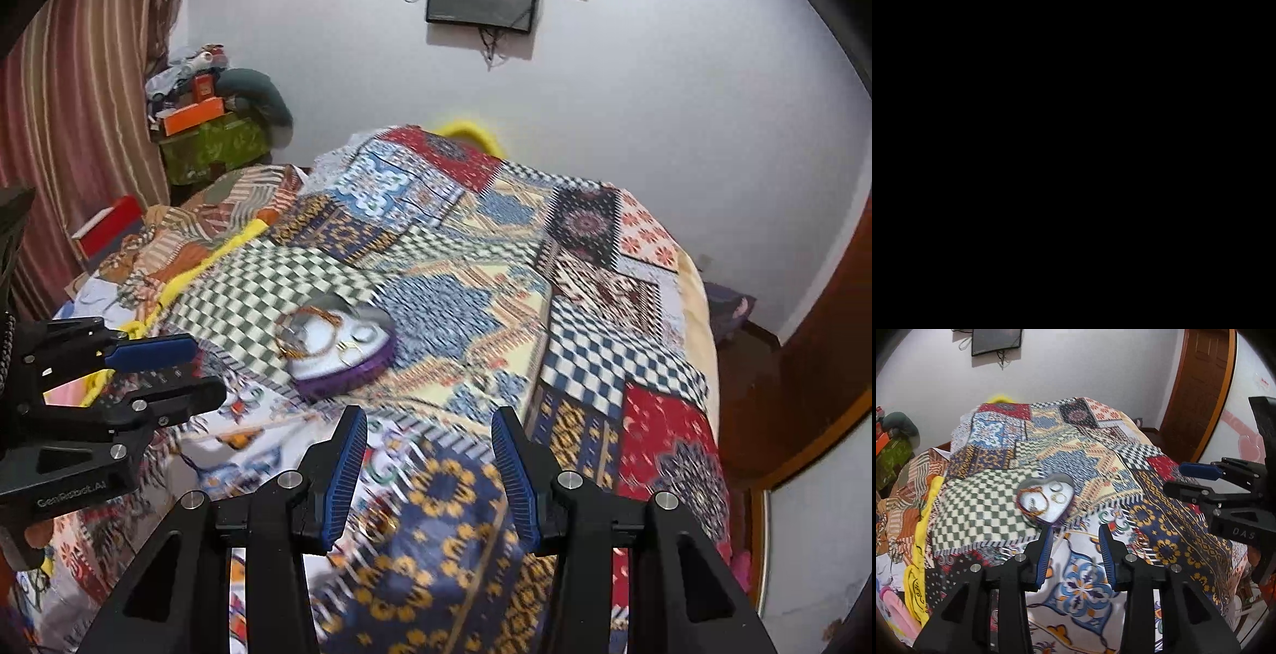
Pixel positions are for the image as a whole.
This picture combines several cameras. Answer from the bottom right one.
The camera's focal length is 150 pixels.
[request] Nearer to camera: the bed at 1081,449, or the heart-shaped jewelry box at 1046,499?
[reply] heart-shaped jewelry box
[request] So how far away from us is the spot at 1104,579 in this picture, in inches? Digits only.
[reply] 6.2
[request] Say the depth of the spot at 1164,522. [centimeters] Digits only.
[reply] 21.5
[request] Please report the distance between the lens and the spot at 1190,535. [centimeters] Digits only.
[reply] 18.5
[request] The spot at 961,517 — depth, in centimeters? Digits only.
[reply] 22.2
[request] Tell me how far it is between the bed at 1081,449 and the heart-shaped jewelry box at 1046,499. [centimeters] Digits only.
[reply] 17.3
